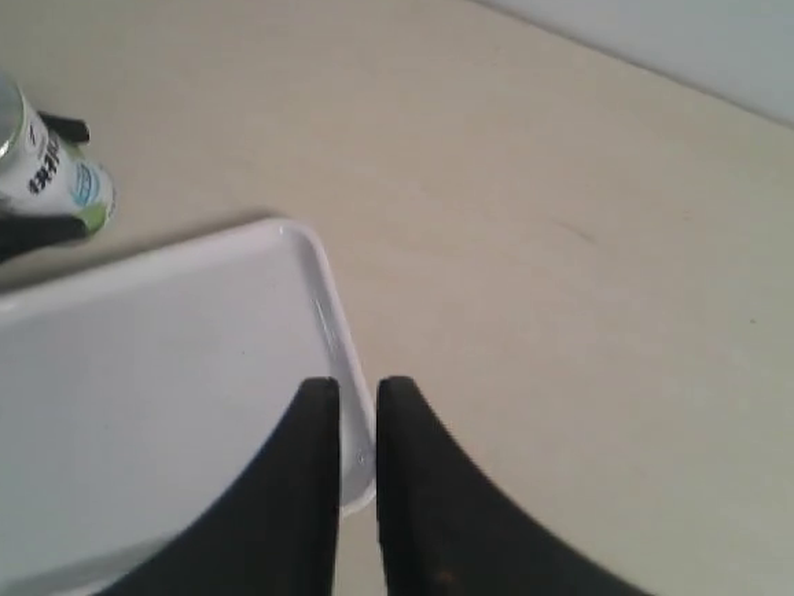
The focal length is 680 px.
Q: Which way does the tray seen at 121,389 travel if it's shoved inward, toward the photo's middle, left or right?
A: right
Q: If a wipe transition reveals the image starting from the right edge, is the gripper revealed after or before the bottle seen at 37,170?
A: before
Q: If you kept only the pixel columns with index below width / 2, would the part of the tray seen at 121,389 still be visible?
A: yes
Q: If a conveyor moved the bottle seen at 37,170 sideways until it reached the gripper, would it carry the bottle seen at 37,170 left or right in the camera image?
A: right
